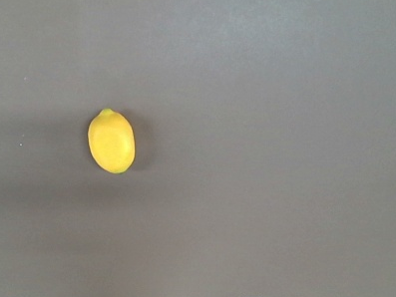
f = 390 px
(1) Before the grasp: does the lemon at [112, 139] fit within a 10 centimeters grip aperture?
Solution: yes
